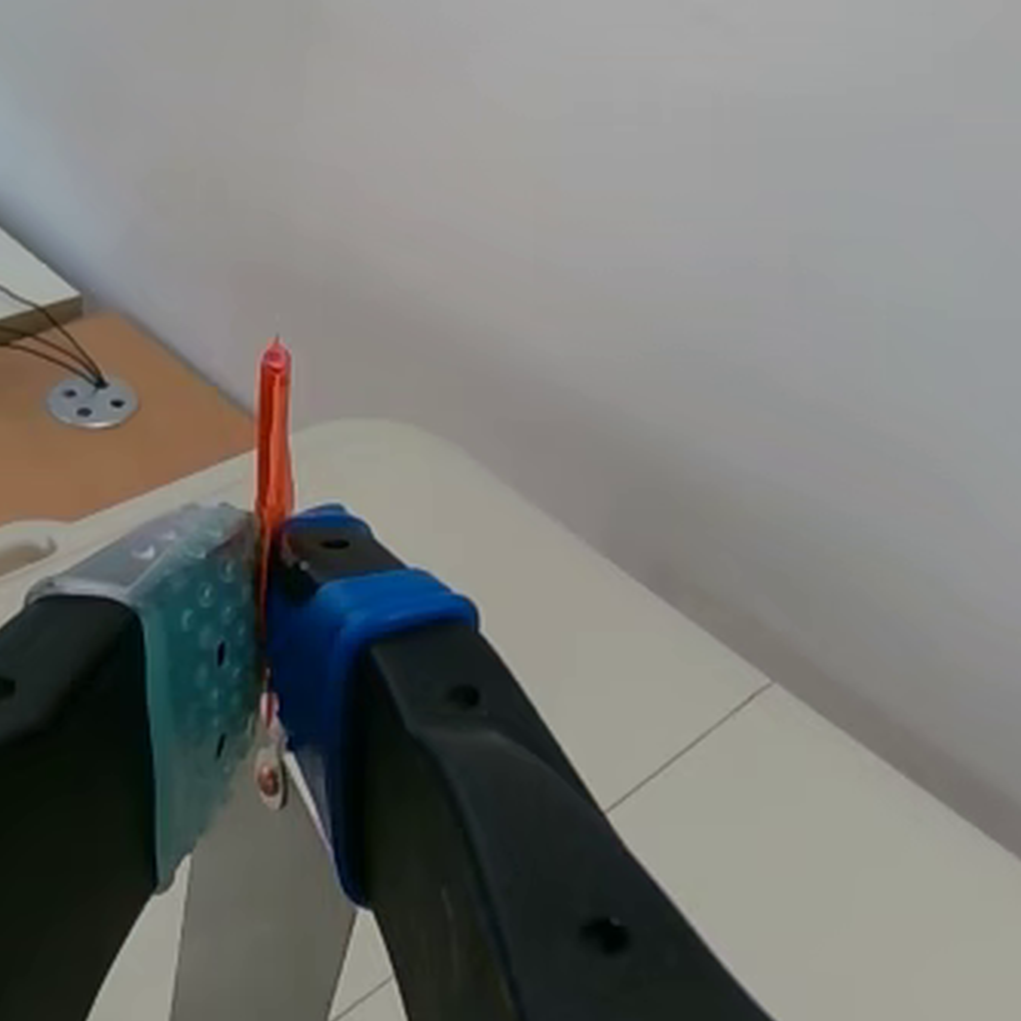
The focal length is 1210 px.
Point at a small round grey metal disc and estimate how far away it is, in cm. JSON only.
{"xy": [75, 403], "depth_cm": 103.8}
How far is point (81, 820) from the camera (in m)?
0.092
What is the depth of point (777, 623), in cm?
72.9
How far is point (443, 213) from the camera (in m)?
0.799
